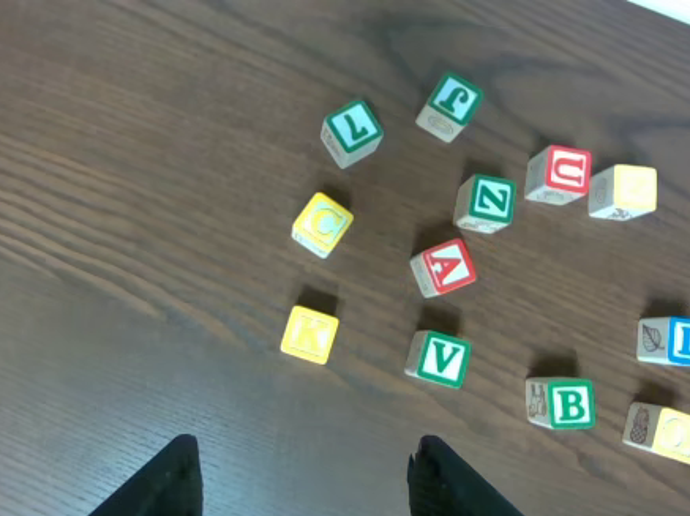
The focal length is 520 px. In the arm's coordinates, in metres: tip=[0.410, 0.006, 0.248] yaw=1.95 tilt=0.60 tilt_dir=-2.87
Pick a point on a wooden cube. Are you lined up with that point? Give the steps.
Wooden cube: pixel (662, 428)
Going straight down, the gripper lands at: (270, 385)
Error right in the picture ≈ 0.251 m
Error up in the picture ≈ -0.024 m
Picture right, in the arm's axes = (cos(yaw), sin(yaw)) = (cos(1.95), sin(1.95)) = (-0.370, 0.929)
Picture up, in the arm's axes = (-sin(yaw), cos(yaw)) = (-0.929, -0.370)
Move = error right × picture right + error up × picture up = 0.251 × (-0.370, 0.929) + (-0.024) × (-0.929, -0.370) = (-0.071, 0.242) m
Target = tip + move = (0.410, 0.006) + (-0.071, 0.242) = (0.339, 0.248) m
Length of the move = √((-0.071)² + 0.242²) = 0.252 m
Lined up (within 0.02 m)? 0.252 ≥ 0.02, so no
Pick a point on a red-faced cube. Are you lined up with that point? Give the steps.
Red-faced cube: pixel (441, 267)
Going straight down, the gripper lands at: (270, 385)
Error right in the picture ≈ 0.106 m
Error up in the picture ≈ 0.078 m
Picture right, in the arm's axes = (cos(yaw), sin(yaw)) = (cos(1.95), sin(1.95)) = (-0.370, 0.929)
Picture up, in the arm's axes = (-sin(yaw), cos(yaw)) = (-0.929, -0.370)
Move = error right × picture right + error up × picture up = 0.106 × (-0.370, 0.929) + 0.078 × (-0.929, -0.370) = (-0.112, 0.070) m
Target = tip + move = (0.410, 0.006) + (-0.112, 0.070) = (0.298, 0.076) m
Length of the move = √((-0.112)² + 0.070²) = 0.132 m
Lined up (within 0.02 m)? 0.132 ≥ 0.02, so no
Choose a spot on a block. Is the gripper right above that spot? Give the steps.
Block: pixel (453, 101)
Going straight down, the gripper lands at: (270, 385)
Error right in the picture ≈ 0.117 m
Error up in the picture ≈ 0.191 m
Picture right, in the arm's axes = (cos(yaw), sin(yaw)) = (cos(1.95), sin(1.95)) = (-0.370, 0.929)
Picture up, in the arm's axes = (-sin(yaw), cos(yaw)) = (-0.929, -0.370)
Move = error right × picture right + error up × picture up = 0.117 × (-0.370, 0.929) + 0.191 × (-0.929, -0.370) = (-0.221, 0.038) m
Target = tip + move = (0.410, 0.006) + (-0.221, 0.038) = (0.189, 0.044) m
Length of the move = √((-0.221)² + 0.038²) = 0.224 m
Lined up (within 0.02 m)? 0.224 ≥ 0.02, so no
